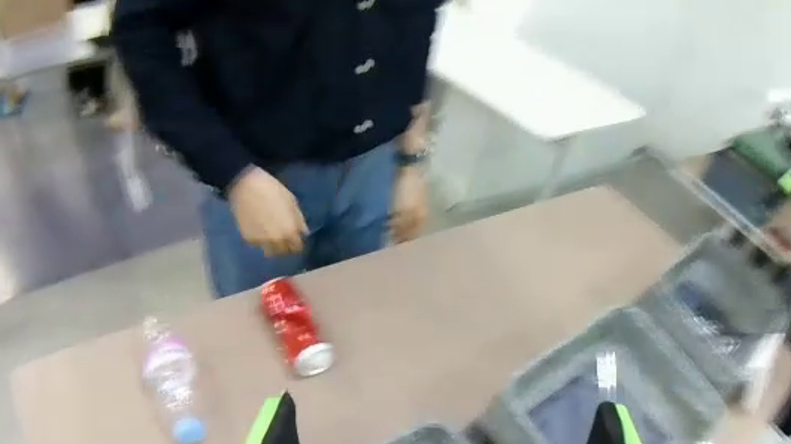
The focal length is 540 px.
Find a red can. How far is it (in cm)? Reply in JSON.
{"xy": [285, 310], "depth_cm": 66.1}
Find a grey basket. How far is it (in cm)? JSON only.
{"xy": [673, 404], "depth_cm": 68.4}
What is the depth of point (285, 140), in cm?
71.1
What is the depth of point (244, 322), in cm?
68.7
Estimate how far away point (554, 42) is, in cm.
234.2
